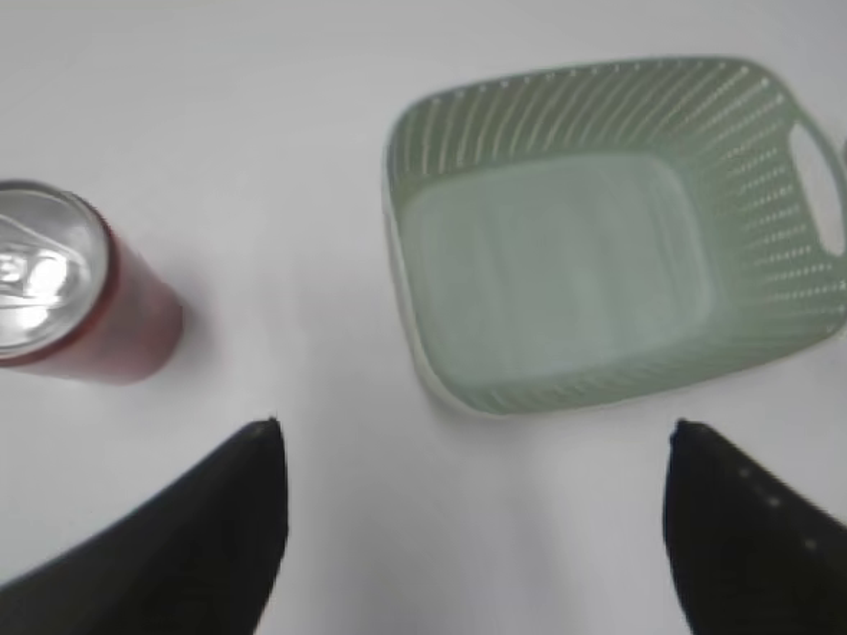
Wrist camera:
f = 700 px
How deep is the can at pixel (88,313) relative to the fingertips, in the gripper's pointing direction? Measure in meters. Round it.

About 0.11 m.

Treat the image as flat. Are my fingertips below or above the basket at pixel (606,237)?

Below.

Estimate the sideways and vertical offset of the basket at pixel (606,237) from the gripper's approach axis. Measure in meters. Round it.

Right by 0.07 m; down by 0.03 m.

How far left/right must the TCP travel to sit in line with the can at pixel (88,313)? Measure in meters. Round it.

Left by 0.12 m.

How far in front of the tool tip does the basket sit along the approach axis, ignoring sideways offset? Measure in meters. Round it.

About 0.26 m.

